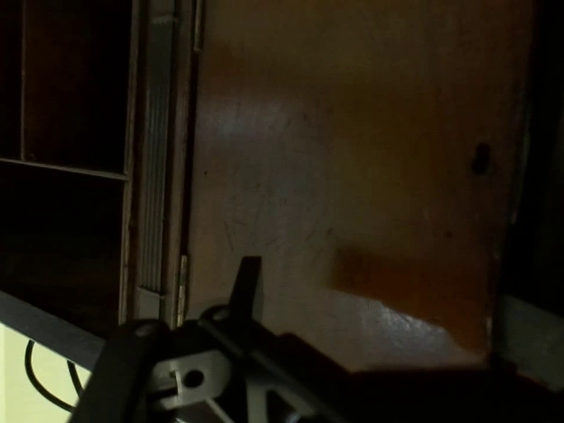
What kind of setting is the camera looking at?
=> It is a dimly lit view of a piece of brown wooden furniture, seen up close.
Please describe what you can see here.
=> A glossy brown wooden panel with metal hinges along one edge fills much of the dim view, next to a grooved strip and some dark open compartments. Black gripper parts reach in from the bottom. A pale yellowish area with dark cables shows in the lower left corner.
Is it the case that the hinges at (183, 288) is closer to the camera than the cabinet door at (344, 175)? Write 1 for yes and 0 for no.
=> 0
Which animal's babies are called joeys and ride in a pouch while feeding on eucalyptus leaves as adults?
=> Koalas have joeys that ride in a pouch, and the adults eat eucalyptus leaves.
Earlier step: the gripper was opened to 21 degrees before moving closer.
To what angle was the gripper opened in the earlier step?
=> 21 degrees
